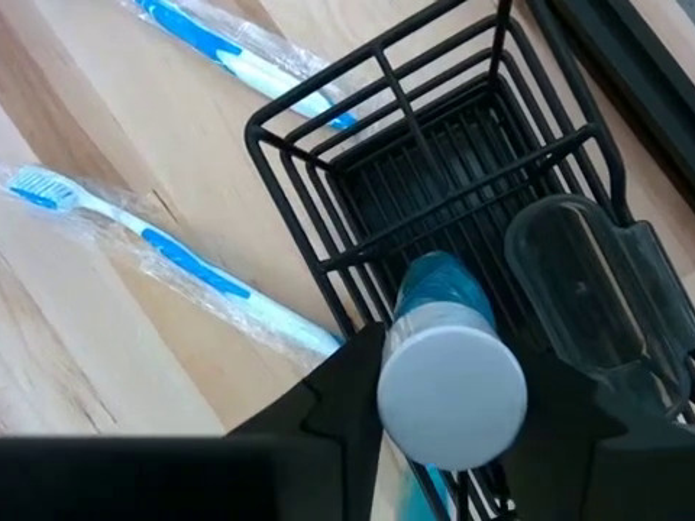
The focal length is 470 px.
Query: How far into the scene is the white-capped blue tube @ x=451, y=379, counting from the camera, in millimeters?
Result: About 69 millimeters
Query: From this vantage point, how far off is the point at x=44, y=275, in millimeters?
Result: About 242 millimeters
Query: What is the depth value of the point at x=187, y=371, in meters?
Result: About 0.229 meters
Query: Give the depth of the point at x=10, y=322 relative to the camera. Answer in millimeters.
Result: About 246 millimeters
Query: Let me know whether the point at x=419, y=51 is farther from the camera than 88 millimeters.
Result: Yes
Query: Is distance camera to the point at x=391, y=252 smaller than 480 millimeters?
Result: Yes
